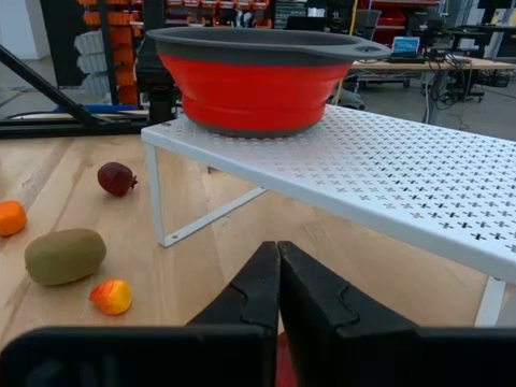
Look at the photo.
After spinning the image half a turn, is the white perforated metal stand at (458,191) on the left-hand side? Yes.
If the photo were rotated a quarter turn counterclockwise, would the white perforated metal stand at (458,191) end up nearer the top or bottom? Top.
